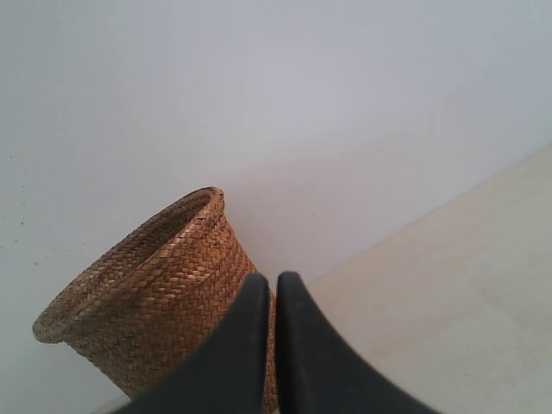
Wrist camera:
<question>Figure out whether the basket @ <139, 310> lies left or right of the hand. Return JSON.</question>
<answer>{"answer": "left"}</answer>
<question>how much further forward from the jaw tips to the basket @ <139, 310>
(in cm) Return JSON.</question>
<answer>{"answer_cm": 25.2}</answer>
